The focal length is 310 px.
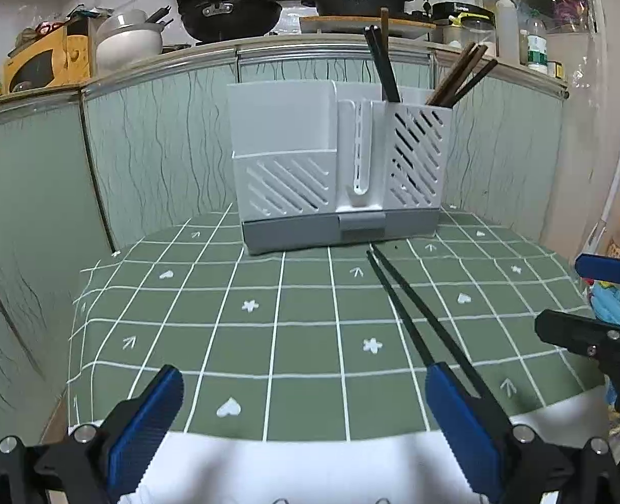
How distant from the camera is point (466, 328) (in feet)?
0.747

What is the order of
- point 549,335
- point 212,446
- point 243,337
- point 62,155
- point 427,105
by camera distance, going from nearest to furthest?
point 549,335
point 212,446
point 243,337
point 427,105
point 62,155

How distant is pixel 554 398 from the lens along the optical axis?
6.15 inches

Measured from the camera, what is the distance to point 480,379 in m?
0.182

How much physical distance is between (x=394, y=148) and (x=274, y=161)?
12.6 cm

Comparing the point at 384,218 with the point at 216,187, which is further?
the point at 216,187

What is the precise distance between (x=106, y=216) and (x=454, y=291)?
2.940ft

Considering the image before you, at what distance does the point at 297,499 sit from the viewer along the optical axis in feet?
0.389

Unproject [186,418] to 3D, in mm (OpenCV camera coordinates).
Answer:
(-77, 101, 162)

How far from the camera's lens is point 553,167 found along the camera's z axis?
2.256 ft

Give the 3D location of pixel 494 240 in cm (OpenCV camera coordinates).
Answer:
(25.3, -2.2, 37.6)

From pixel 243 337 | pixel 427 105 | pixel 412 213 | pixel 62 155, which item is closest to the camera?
pixel 243 337

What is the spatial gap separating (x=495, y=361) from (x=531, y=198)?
2.562ft

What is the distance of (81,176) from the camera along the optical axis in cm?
66.4

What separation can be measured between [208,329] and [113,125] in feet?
2.365

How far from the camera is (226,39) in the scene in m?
0.805

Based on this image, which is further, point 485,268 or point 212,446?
point 485,268

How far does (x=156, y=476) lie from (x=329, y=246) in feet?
0.921

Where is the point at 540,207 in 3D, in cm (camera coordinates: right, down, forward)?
(68.8, -15.3, 74.7)

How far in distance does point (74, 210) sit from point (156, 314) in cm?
64.3

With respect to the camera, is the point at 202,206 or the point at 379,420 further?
the point at 202,206

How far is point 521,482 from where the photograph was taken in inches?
1.70

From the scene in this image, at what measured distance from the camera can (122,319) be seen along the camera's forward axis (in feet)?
0.787
